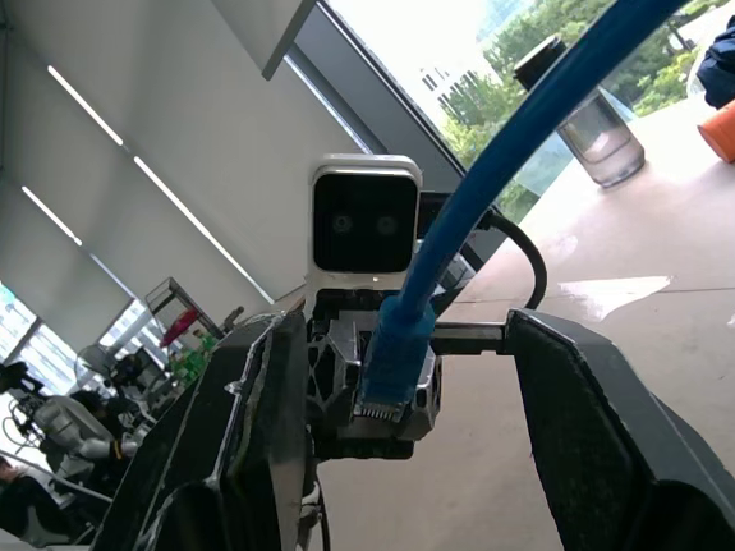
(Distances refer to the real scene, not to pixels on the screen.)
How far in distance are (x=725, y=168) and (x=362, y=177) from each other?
455 mm

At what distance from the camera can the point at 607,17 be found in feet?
0.204

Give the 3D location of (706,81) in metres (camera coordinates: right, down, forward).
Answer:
(0.362, -0.208, 0.552)

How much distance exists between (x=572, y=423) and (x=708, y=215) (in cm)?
46.6

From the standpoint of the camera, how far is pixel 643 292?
0.430 metres

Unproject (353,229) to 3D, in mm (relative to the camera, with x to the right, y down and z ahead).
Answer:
(-5, -19, 204)

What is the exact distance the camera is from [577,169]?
77.9 centimetres

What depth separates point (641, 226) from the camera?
0.521 m

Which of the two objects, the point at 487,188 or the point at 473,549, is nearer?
the point at 487,188

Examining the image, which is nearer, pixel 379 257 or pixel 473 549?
pixel 379 257

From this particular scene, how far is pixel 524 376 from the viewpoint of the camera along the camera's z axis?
0.322 feet

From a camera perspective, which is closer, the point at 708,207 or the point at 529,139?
the point at 529,139

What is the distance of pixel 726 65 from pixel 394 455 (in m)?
0.558

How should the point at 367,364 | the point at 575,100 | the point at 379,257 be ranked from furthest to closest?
1. the point at 379,257
2. the point at 367,364
3. the point at 575,100

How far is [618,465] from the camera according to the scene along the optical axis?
64mm

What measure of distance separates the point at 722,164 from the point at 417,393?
0.518 m

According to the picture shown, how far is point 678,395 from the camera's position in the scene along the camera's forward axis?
12.62 inches

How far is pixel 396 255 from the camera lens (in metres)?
0.210

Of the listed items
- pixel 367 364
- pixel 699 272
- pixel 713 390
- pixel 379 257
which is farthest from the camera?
pixel 699 272

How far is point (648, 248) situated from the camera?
47.8 centimetres

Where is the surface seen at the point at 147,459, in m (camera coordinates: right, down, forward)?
(-0.027, 0.023, 0.062)

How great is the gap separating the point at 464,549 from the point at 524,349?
300 millimetres

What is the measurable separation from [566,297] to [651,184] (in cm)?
18.5
